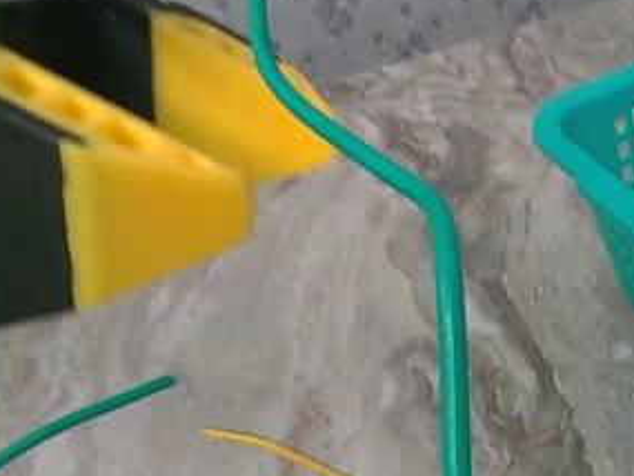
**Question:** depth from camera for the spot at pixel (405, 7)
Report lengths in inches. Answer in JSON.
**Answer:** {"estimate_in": 29.3}

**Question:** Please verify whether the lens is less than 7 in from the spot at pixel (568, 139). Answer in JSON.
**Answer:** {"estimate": false}

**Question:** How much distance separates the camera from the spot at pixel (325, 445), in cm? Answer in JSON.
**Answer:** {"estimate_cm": 40.3}

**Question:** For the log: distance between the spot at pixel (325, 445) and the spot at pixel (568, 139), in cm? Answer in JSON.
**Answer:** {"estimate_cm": 18.0}

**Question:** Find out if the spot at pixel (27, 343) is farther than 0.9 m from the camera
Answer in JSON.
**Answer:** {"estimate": false}

